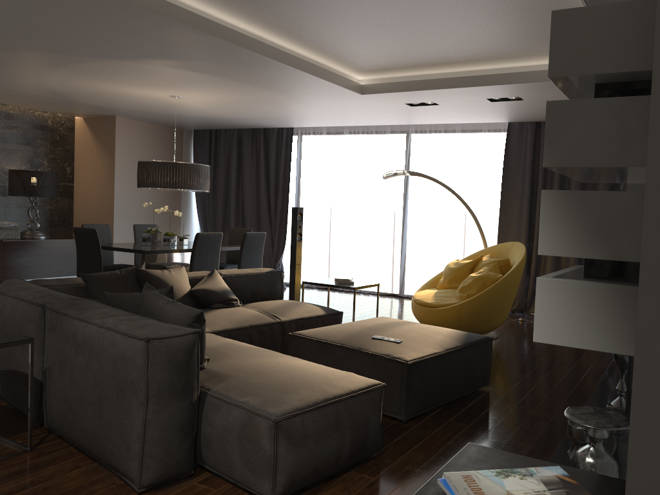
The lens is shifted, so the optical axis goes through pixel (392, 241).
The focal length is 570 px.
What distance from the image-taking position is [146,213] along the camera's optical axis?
8908 millimetres

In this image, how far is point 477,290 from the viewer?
5.52m

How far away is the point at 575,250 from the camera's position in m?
1.13

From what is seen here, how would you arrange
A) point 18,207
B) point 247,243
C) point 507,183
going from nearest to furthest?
point 247,243 < point 507,183 < point 18,207

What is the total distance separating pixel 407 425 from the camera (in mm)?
3342

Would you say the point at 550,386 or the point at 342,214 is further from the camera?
the point at 342,214

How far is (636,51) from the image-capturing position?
3.52 ft

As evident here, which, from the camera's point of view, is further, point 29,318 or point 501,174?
point 501,174

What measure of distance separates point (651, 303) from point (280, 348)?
386 centimetres

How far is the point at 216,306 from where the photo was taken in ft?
14.3

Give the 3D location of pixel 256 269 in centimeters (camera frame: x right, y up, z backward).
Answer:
(-126, -25, -528)

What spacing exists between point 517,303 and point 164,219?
577 centimetres

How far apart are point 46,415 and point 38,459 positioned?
12.2 inches

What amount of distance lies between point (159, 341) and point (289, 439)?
27.2 inches

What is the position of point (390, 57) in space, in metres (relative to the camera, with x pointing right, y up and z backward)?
(-0.01, 1.70, -5.23)

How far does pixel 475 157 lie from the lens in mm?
8037

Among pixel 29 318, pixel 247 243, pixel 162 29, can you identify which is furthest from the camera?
pixel 247 243

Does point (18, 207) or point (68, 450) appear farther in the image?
point (18, 207)

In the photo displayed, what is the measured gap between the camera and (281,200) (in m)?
9.09

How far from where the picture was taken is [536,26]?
4242mm

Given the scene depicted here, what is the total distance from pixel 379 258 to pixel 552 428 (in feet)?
18.0

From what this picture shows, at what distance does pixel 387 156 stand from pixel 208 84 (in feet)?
10.6

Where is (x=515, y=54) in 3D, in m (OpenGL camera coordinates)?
(1.09, 1.64, -4.97)
